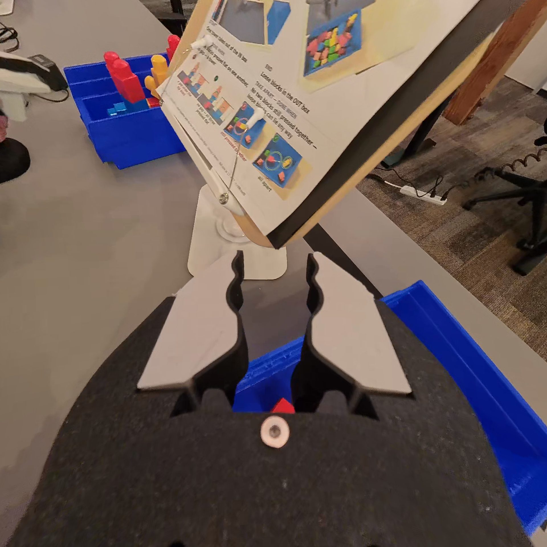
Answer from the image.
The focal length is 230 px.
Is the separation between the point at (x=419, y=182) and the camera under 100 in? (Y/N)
Y.

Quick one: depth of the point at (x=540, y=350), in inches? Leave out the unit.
44.0

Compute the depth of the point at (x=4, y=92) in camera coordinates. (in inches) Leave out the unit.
12.0

